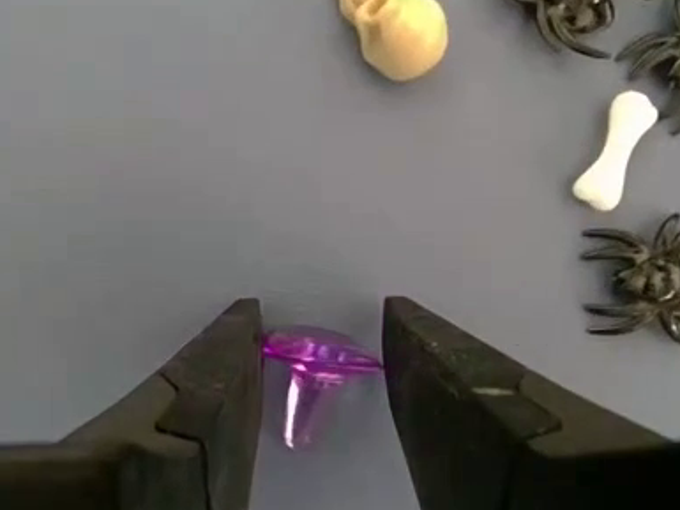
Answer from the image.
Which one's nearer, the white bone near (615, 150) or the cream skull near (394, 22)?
the cream skull

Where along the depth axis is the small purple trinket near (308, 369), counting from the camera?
about 11 centimeters

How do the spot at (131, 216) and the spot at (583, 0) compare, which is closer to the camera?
the spot at (131, 216)

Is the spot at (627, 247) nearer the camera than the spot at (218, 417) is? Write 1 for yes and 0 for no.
0

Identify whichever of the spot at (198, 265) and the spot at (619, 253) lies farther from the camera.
the spot at (619, 253)

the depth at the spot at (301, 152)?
about 11 centimeters

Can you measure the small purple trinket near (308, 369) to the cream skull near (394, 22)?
about 7 centimeters

